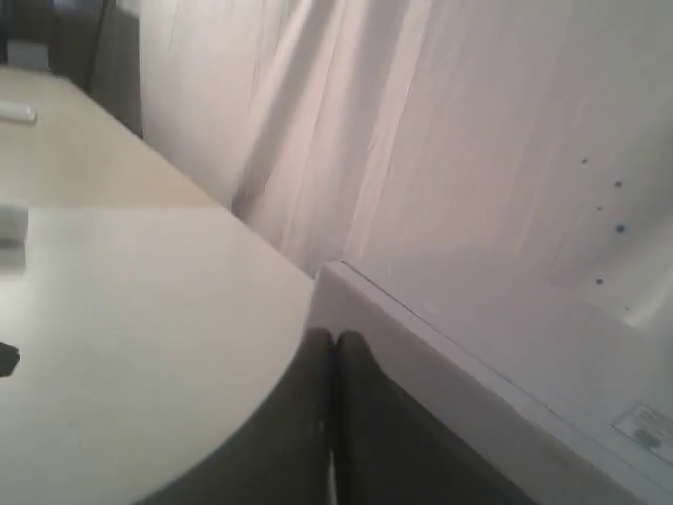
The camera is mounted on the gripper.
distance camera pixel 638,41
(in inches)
Approximately 25.4in

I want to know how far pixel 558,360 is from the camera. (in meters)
Approximately 0.444m

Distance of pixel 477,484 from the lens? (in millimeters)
Approximately 64mm

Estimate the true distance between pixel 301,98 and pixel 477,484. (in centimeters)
Approximately 114.3cm

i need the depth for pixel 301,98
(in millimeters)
Approximately 1155mm

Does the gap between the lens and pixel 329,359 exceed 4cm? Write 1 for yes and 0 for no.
1

